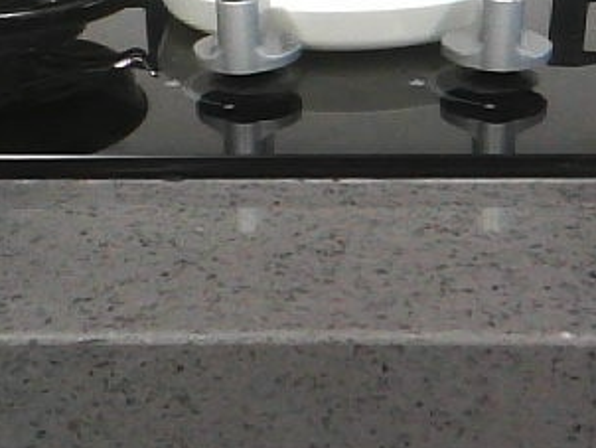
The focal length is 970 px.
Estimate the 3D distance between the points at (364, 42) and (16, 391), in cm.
20.9
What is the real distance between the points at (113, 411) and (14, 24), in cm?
27.3
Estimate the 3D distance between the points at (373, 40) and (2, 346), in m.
0.21
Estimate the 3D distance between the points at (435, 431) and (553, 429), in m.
0.03
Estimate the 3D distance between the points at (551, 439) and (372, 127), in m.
0.63
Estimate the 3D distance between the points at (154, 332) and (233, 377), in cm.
2.2
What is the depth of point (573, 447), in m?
0.24
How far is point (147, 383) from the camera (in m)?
0.24
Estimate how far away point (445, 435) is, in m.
0.24
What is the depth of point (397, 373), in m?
0.23
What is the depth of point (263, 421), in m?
0.24
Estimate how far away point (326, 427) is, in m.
0.24
